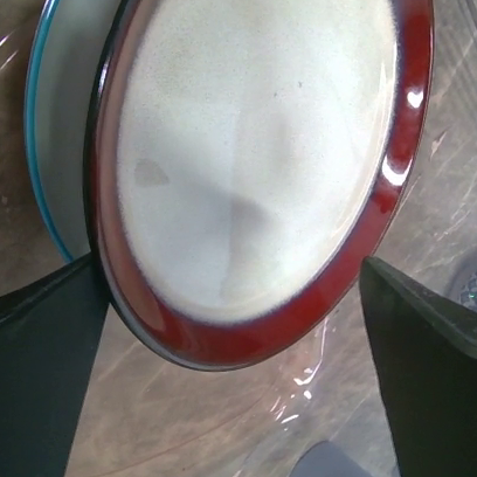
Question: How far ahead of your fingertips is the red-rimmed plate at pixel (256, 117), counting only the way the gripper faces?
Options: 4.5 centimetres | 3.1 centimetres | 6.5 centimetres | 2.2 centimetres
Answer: 6.5 centimetres

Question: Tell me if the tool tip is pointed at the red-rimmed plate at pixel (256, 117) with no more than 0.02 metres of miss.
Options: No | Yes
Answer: Yes

